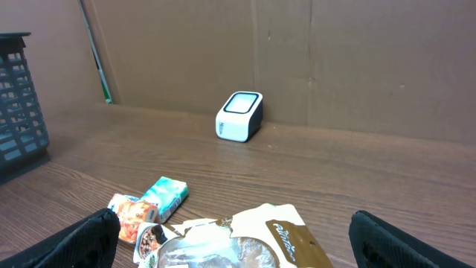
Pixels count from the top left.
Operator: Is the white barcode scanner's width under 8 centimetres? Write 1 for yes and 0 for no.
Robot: 0
